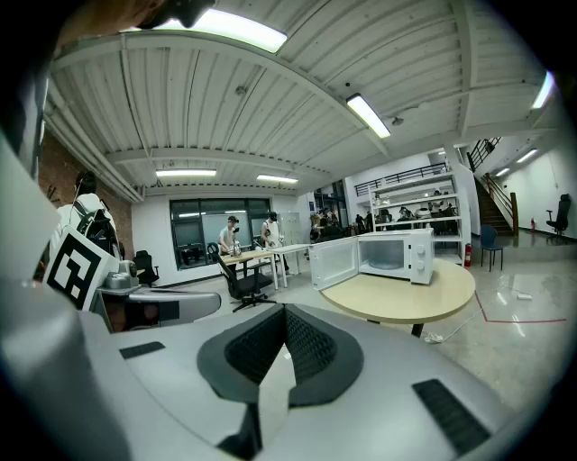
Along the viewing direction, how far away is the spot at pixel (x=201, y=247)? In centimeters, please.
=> The depth is 375.6 cm.
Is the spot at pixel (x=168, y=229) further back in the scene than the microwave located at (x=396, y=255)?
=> Yes
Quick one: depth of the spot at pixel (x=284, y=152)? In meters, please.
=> It's about 2.790 m away.
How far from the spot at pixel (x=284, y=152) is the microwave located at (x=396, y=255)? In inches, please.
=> Best guess: 116.1 in.
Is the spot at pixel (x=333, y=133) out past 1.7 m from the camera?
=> Yes
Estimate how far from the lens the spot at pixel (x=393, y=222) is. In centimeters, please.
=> The spot at pixel (x=393, y=222) sits about 262.1 cm away.
